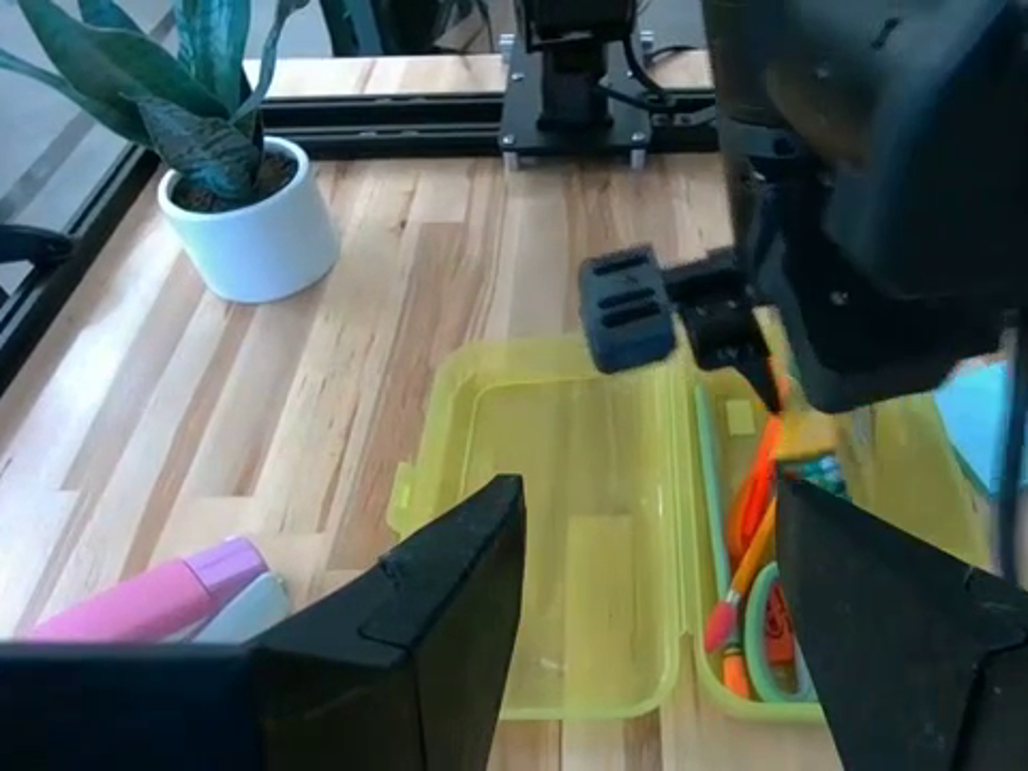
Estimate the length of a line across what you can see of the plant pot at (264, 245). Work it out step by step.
Actual size ≈ 9.2 cm
Opposite edges: (186, 248), (321, 200)
Apparent size = √((321 − 186)² + (248 − 200)²) = 143 px
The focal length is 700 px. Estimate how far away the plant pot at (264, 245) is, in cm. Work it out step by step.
Depth = focal length × actual size / apparent size = 700 × 9.2 / 143 = 45.0 cm
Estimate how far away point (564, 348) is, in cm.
45.0
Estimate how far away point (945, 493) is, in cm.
37.4
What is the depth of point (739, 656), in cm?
32.0
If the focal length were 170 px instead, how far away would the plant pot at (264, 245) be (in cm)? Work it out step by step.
Depth = focal length × actual size / apparent size = 170 × 9.2 / 143 = 10.9 cm
